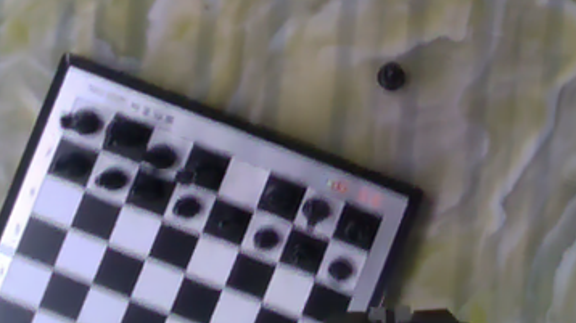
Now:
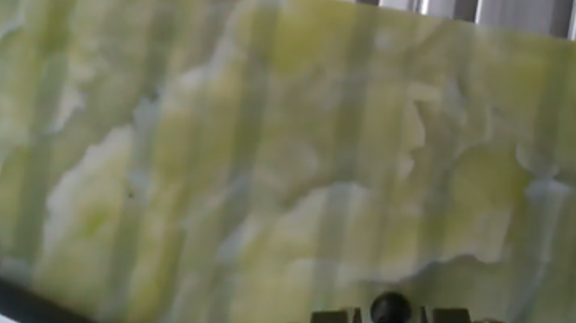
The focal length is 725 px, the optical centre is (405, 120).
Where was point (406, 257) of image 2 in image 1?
[400, 40]
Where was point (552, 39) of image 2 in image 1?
out of view
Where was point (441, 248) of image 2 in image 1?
[424, 32]
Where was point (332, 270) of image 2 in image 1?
[349, 51]
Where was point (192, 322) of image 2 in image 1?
[255, 94]
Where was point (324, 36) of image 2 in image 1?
out of view
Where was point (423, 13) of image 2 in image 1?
out of view
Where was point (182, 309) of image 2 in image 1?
[247, 84]
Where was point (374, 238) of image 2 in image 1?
[376, 27]
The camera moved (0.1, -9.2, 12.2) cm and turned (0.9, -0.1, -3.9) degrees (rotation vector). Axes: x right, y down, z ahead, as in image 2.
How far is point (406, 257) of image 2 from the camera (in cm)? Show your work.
In image 1: (400, 40)
Lens distortion: small
With the camera's turn undone = (400, 40) rotated by (-0.9, 0.1, 3.9) degrees = (406, 51)
Parallax in y = 51 - 257 = -206 px
Pixels from centre = 51 - 120 = -69 px
Depth = (focal length * move down - pixels from centre * move ahead) / parallax = (725 * (-9.2) - (-69) * 12.2) / (-206) = (-6670 - (-841.8)) / (-206) = -5828.2 / (-206) = 28.3 cm
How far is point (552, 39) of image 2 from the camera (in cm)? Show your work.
In image 1: out of view, so can't triangulate
Depth by eye ~ 28.2 cm
